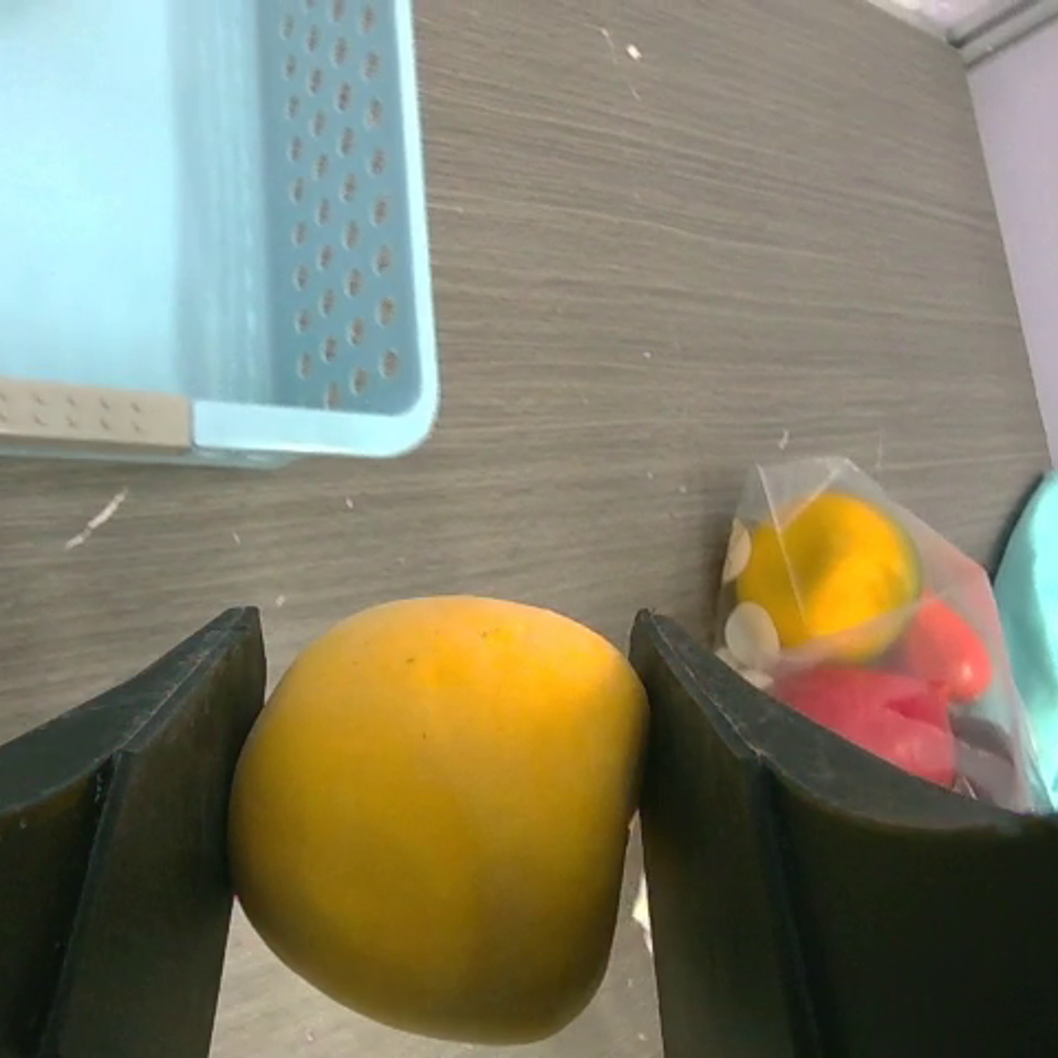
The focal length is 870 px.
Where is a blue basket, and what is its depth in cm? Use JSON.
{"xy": [124, 225], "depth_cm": 26.9}
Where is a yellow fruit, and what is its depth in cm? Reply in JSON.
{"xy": [437, 776], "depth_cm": 10.3}
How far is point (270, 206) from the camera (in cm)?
29.3
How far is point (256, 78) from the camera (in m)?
0.302
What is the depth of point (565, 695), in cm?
11.1
